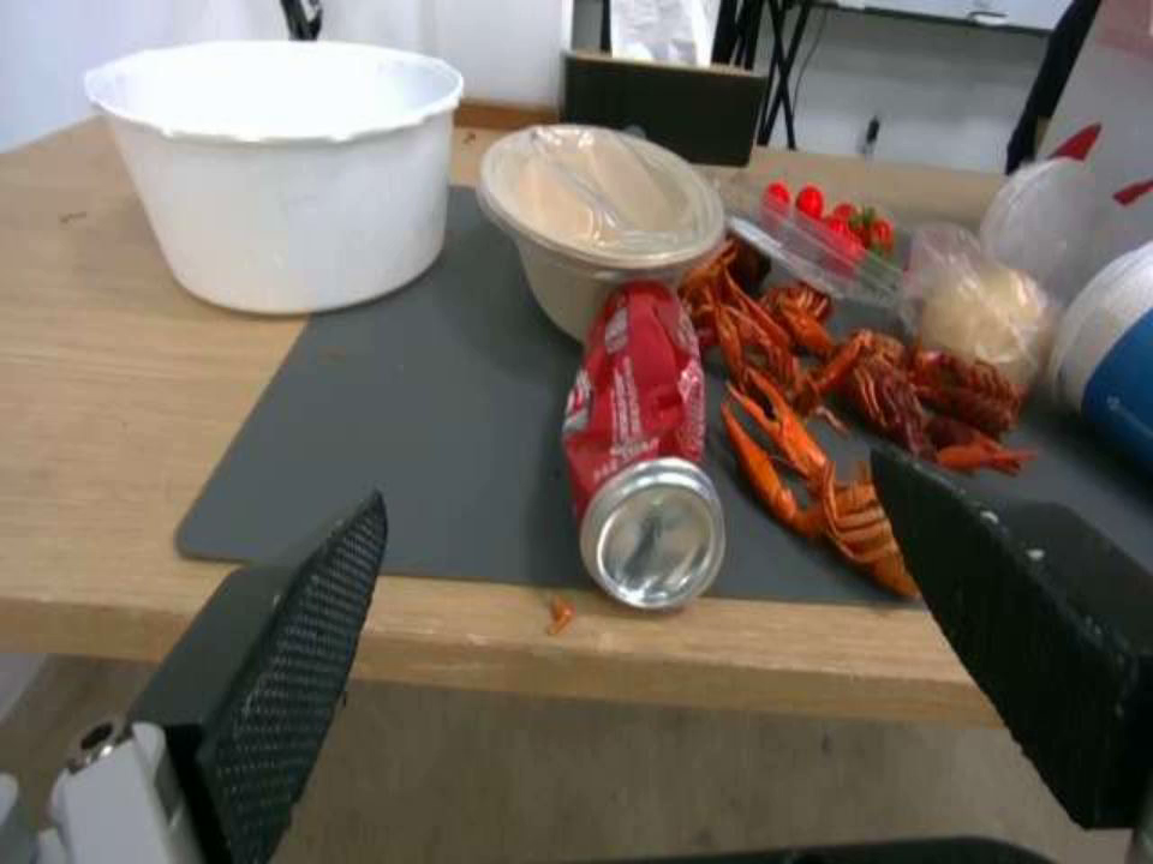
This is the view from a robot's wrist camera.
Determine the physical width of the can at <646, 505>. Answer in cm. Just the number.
5.6

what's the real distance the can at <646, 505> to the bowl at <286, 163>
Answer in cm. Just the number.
24.6

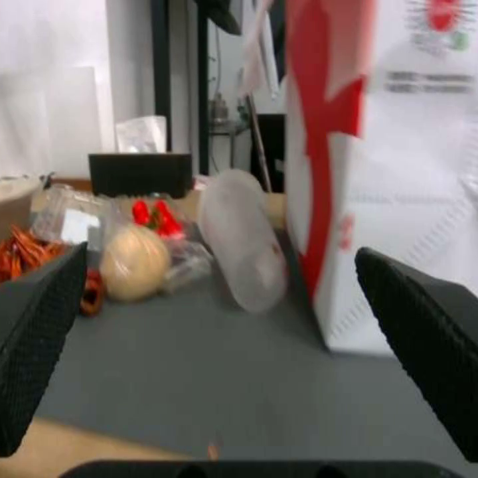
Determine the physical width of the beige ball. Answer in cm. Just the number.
6.8

